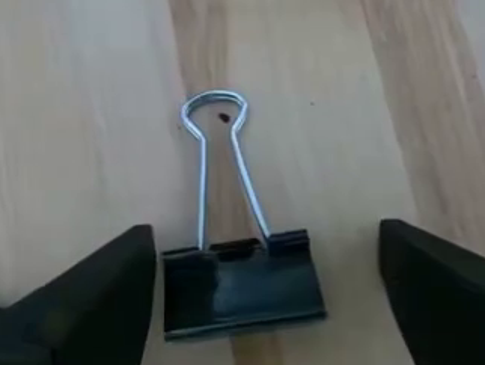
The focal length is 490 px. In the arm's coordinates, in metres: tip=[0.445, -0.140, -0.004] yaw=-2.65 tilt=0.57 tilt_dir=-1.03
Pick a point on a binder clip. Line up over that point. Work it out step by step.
Binder clip: at (241, 288)
Going straight down, the gripper lands at: (262, 238)
Error right in the picture ≈ -0.006 m
Error up in the picture ≈ -0.011 m
Picture right, in the arm's axes = (cos(yaw), sin(yaw)) = (cos(-2.65), sin(-2.65)) = (-0.882, -0.472)
Picture up, in the arm's axes = (-sin(yaw), cos(yaw)) = (0.472, -0.882)
Move = error right × picture right + error up × picture up = -0.006 × (-0.882, -0.472) + (-0.011) × (0.472, -0.882) = (0.000, 0.013) m
Goal = tip + move = (0.445, -0.140) + (0.000, 0.013) = (0.445, -0.127) m
Distance to move = √(0.000² + 0.013²) = 0.013 m
Lined up before moving (within 0.02 m)? 0.013 < 0.02, so yes
